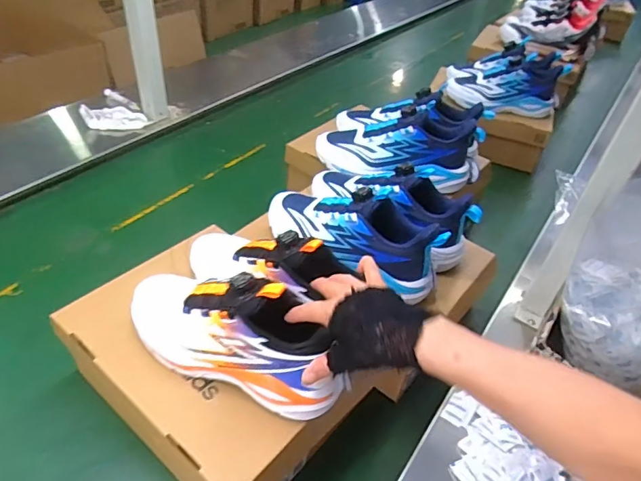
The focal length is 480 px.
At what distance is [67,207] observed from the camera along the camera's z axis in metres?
0.930

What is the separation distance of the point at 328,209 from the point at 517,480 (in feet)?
1.277

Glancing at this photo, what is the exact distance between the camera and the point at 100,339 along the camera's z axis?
21.40 inches

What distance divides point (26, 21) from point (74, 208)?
1.773 m

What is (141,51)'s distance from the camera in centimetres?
100.6

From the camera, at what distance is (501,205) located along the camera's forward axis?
3.531ft

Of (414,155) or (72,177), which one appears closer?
(414,155)

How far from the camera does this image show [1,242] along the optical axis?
85.8 cm

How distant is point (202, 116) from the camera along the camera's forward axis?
1.181m

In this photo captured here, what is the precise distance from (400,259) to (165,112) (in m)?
0.750

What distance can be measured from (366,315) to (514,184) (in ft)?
2.724

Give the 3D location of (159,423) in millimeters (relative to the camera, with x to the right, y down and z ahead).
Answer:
(-161, 183, 478)

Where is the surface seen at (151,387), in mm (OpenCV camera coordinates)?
(-180, 156, 508)

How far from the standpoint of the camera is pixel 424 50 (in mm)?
1629

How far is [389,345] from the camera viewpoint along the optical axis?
15.67 inches

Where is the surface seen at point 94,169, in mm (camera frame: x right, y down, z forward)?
(-462, -146, 974)

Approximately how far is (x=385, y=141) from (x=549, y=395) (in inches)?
21.45

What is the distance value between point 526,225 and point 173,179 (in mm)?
742

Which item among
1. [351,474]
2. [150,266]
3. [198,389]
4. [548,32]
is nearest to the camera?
[198,389]

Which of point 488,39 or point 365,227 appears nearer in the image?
point 365,227

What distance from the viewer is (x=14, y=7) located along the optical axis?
2.125 meters

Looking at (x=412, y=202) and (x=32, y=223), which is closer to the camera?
(x=412, y=202)

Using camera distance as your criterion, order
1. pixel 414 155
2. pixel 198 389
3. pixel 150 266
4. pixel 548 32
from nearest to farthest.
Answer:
pixel 198 389, pixel 150 266, pixel 414 155, pixel 548 32
